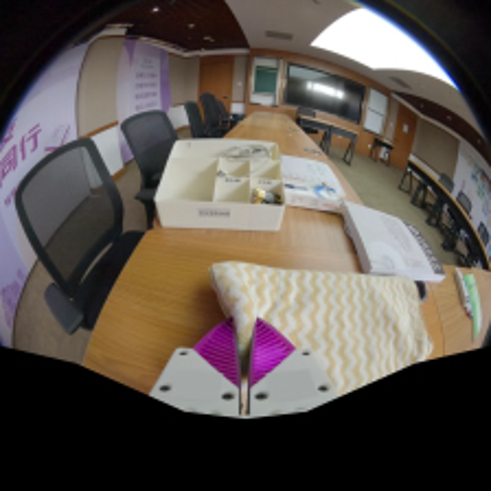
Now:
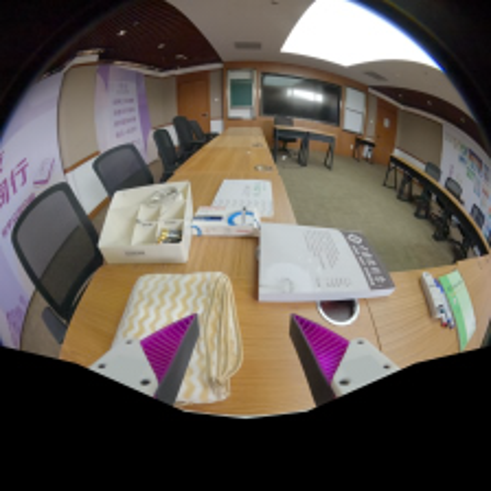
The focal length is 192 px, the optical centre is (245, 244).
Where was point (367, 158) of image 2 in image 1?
[383, 160]
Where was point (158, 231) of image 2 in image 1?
[251, 189]
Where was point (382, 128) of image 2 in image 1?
[401, 132]
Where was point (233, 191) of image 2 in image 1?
[297, 167]
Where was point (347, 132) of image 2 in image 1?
[367, 131]
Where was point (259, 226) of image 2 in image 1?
[344, 203]
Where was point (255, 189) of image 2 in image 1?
[318, 169]
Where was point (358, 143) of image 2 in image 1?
[376, 144]
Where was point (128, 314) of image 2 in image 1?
[259, 292]
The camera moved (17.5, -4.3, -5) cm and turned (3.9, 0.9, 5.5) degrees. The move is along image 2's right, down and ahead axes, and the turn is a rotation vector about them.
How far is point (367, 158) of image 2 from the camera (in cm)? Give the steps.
Match in image 1: (383, 160)
Lens distortion: too large to triangulate
Depth by eye ≈ 480.2 cm
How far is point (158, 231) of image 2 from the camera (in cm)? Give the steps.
Match in image 1: (251, 189)
Lens distortion: too large to triangulate
Depth by eye ≈ 37.1 cm
